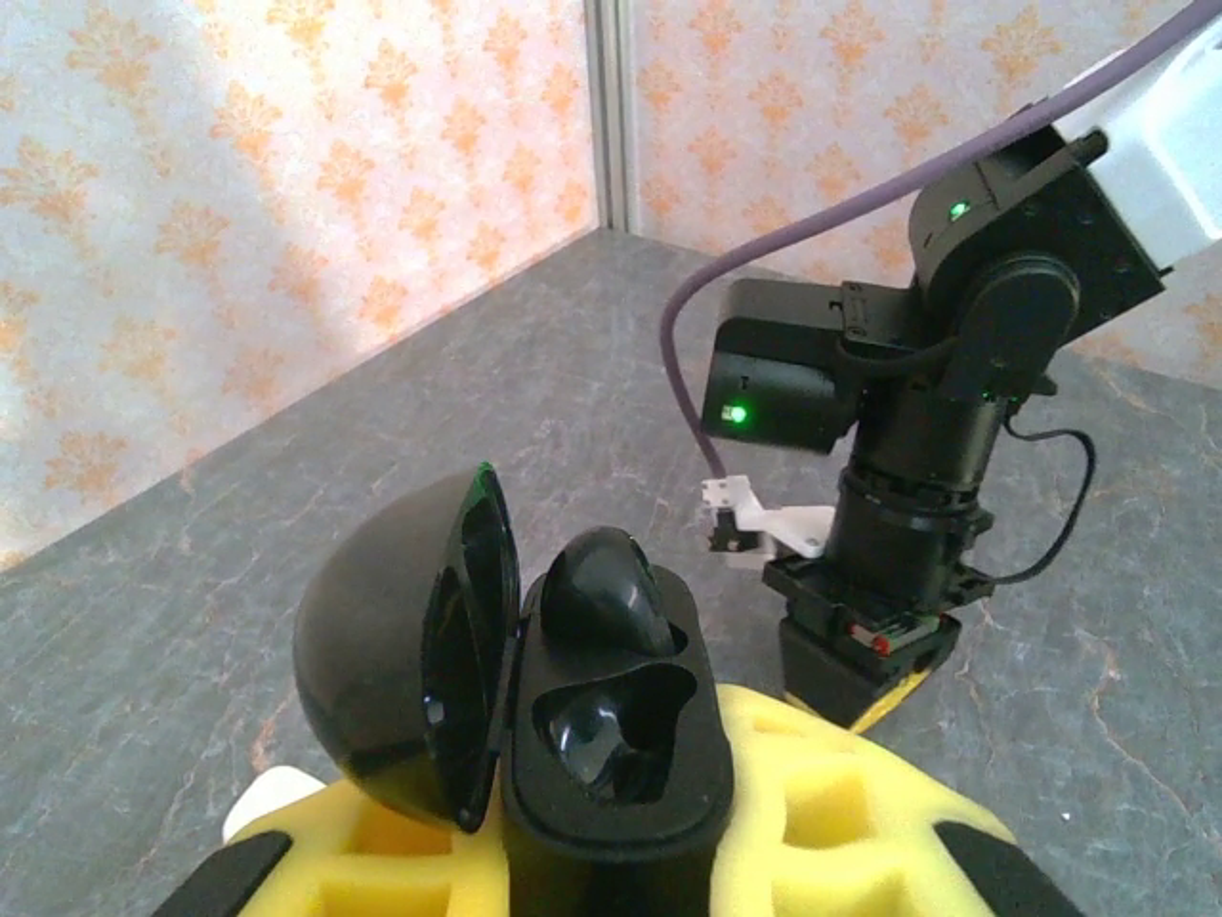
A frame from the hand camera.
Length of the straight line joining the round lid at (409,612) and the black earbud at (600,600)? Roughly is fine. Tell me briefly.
They're about 2 centimetres apart.
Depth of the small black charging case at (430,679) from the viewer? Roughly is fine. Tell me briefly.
I'd estimate 6 centimetres.
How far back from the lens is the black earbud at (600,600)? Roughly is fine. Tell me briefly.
Its depth is about 8 centimetres.
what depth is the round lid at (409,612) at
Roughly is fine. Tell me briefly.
Somewhere near 6 centimetres.
